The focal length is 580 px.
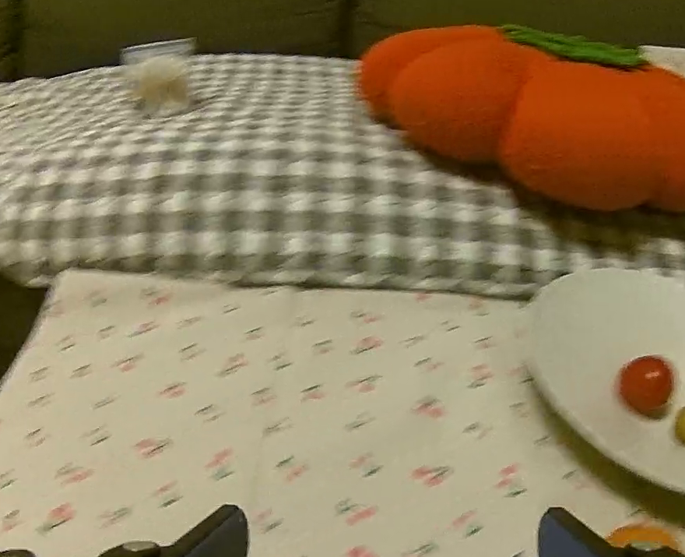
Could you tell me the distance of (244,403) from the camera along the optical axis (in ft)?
1.06

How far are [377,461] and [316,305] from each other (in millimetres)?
138

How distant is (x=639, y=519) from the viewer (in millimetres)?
254

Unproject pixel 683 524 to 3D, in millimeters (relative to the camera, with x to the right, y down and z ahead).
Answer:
(182, 126, 250)

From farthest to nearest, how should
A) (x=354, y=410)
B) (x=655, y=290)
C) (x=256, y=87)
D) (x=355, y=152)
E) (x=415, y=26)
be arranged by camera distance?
(x=415, y=26)
(x=256, y=87)
(x=355, y=152)
(x=655, y=290)
(x=354, y=410)

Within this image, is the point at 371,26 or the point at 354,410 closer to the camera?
the point at 354,410

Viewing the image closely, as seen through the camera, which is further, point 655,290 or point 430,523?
point 655,290

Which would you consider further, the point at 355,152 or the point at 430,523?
the point at 355,152

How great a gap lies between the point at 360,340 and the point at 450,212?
0.405 feet

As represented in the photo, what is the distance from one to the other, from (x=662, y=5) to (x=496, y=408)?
81.0cm

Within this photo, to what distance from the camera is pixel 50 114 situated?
654mm

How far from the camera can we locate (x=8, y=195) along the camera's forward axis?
0.43 meters

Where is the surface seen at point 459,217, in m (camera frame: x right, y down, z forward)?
(0.086, -0.046, 0.425)

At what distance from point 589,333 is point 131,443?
11.41 inches

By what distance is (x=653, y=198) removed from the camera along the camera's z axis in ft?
1.38

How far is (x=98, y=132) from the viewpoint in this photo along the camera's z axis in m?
0.51

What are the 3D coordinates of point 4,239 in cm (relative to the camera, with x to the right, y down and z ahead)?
(-27.3, -4.2, 41.4)

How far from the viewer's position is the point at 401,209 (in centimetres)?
42.4

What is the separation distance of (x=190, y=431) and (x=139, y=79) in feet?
1.30

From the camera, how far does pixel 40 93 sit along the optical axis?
2.390 ft

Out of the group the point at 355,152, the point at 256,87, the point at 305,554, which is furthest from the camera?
the point at 256,87

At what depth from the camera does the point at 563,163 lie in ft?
1.28

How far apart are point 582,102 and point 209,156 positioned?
28.7cm
